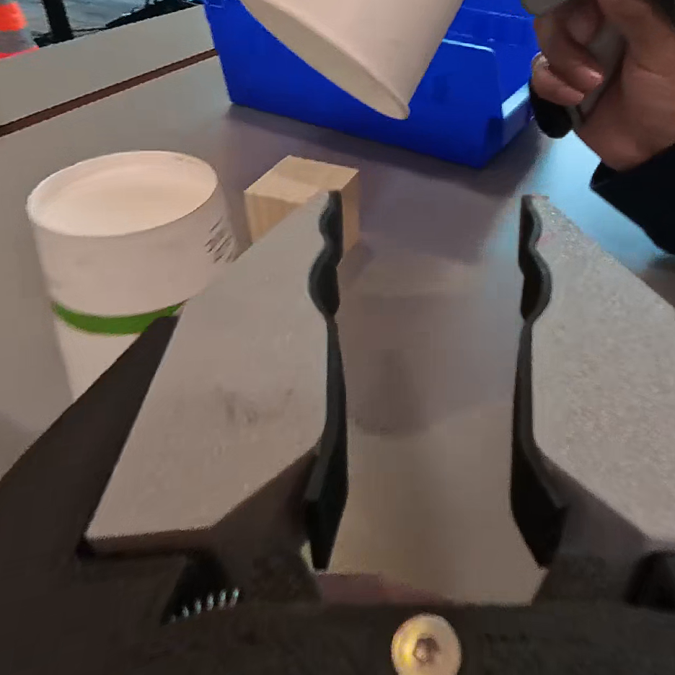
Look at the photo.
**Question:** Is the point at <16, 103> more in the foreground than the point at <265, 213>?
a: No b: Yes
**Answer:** a

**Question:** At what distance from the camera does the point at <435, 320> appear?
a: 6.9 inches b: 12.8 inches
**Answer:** b

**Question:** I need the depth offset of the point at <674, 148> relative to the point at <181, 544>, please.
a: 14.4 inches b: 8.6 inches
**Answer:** b

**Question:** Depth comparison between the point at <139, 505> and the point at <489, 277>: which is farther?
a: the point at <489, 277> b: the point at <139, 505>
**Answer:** a

